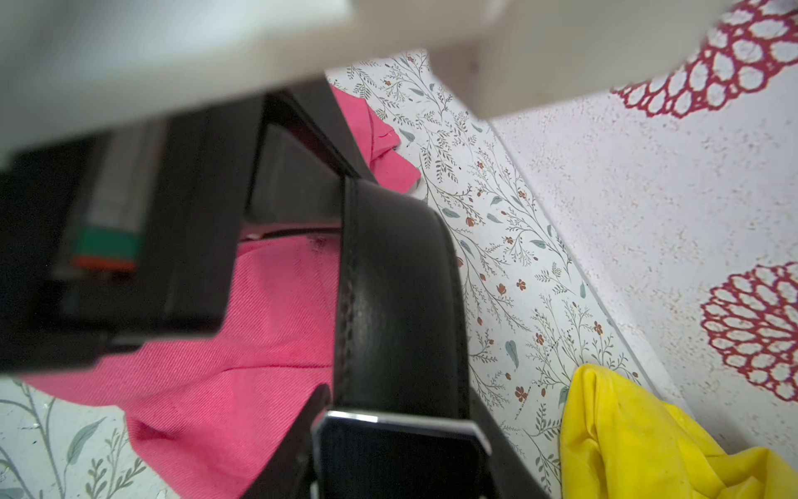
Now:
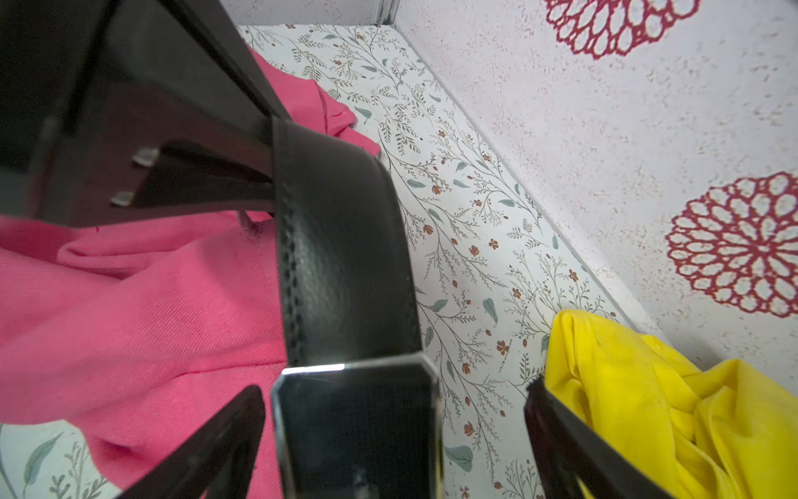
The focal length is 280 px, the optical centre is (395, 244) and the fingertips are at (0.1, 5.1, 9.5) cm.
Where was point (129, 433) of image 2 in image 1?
[169, 420]
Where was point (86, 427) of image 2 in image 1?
[131, 411]
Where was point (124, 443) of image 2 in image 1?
[163, 430]
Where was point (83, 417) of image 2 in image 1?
[133, 402]
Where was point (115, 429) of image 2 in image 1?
[157, 415]
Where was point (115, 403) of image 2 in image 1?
[166, 391]
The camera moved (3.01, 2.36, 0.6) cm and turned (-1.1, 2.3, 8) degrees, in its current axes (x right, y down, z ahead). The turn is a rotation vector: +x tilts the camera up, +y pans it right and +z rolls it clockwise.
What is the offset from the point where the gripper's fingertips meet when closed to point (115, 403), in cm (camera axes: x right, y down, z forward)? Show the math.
Match in image 1: (166, 391)
Lens distortion: small
With the camera's turn undone = (166, 391) rotated by (1.1, -2.3, -8) degrees = (173, 421)
Shift in x = 173 - 115 = 58 px
Pixels from centre = 173 - 395 = -222 px
Depth = (focal length · move right - pixels from centre · move ahead) / shift = (280 · 3.01 - (-222) · 0.6) / 58 = (842.8 - (-133.2)) / 58 = 976 / 58 = 16.8 cm
Right of the camera ≈ -16.9 cm
Down from the camera ≈ 9.0 cm
From the fingertips = (right, down, depth) - fingertips = (-16.9, 9.0, 16.8) - (0.1, 5.1, 9.5) = (-17.0, 3.9, 7.3) cm
Between the fingers? no
